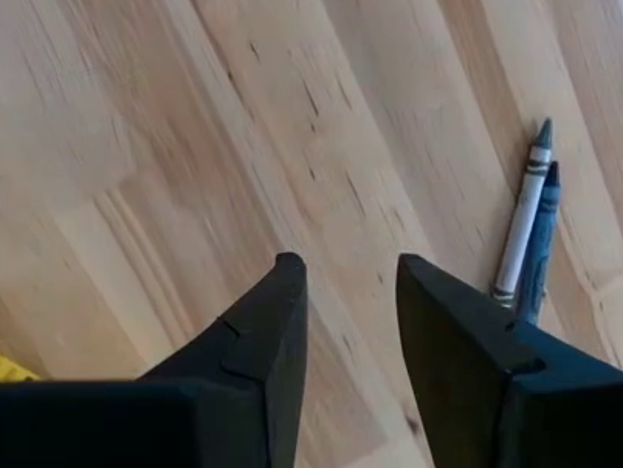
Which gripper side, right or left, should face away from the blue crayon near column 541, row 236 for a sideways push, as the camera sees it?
Left.
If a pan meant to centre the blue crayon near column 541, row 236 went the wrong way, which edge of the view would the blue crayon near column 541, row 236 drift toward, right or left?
Right.
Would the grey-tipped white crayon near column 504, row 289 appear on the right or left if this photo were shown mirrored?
Left.
